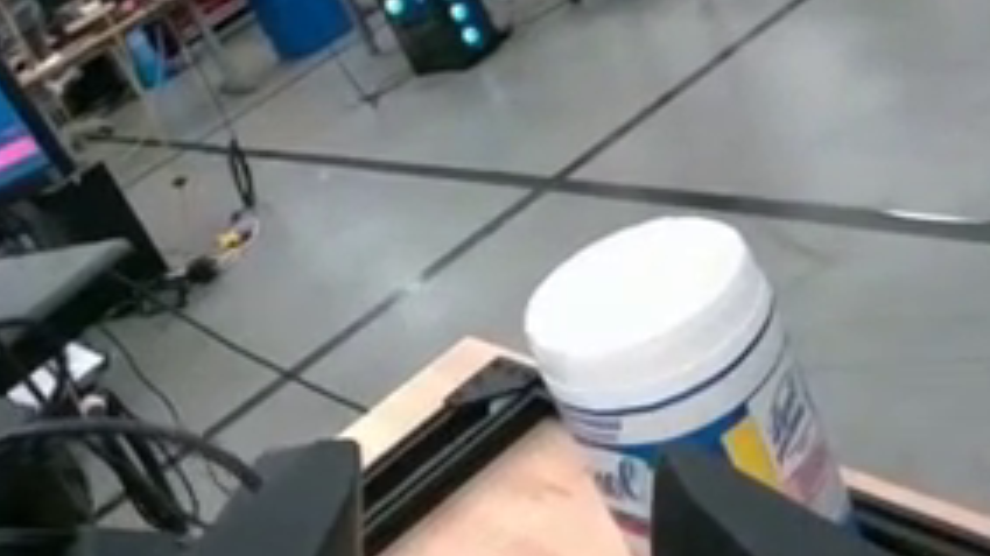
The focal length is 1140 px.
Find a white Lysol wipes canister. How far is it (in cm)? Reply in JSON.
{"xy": [652, 319], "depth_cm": 47.7}
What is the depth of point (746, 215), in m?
2.895
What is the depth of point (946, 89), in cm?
298.6
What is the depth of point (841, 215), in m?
2.691
